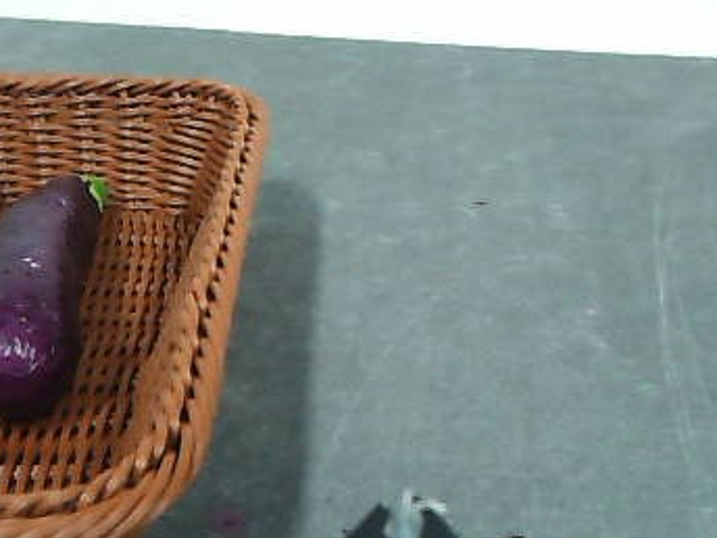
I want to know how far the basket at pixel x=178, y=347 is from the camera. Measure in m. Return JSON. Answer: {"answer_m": 0.258}
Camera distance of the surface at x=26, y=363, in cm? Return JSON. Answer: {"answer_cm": 28.8}
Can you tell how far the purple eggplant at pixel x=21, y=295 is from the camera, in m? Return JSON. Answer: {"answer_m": 0.300}
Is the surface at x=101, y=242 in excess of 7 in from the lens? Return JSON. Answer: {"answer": true}
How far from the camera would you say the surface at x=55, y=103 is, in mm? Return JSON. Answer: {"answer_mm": 432}
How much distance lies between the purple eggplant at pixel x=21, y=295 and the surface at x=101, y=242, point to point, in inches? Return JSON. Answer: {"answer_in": 4.7}
